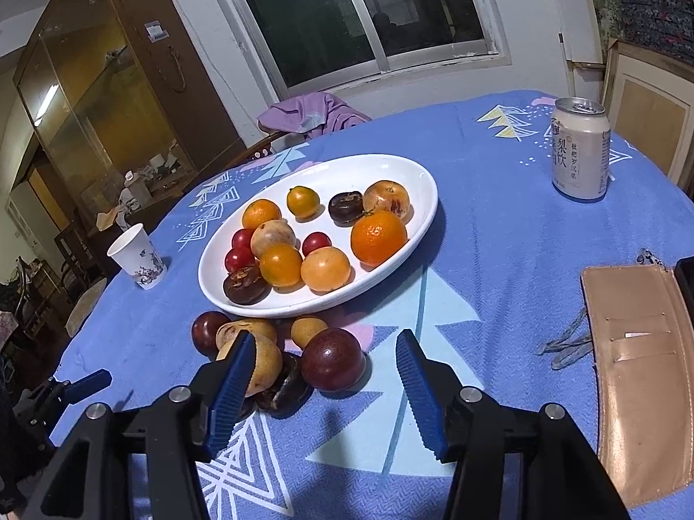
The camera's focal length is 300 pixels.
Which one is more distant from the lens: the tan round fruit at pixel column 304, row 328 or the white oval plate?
The white oval plate.
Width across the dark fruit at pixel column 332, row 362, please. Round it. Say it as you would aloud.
Four centimetres.
